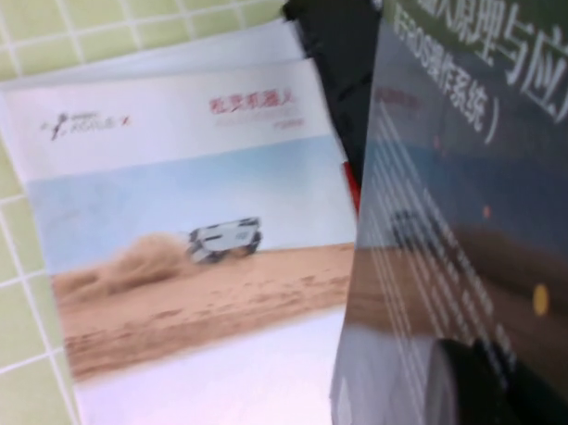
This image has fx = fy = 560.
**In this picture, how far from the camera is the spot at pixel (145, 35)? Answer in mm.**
By my estimate, the spot at pixel (145, 35) is 405 mm from the camera.

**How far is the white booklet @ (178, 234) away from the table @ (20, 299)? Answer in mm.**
The distance separating the white booklet @ (178, 234) and the table @ (20, 299) is roughly 103 mm.

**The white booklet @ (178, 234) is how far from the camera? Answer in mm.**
Along the camera's viewing axis, the white booklet @ (178, 234) is 373 mm out.

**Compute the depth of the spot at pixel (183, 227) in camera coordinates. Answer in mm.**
The range from the camera to the spot at pixel (183, 227) is 374 mm.

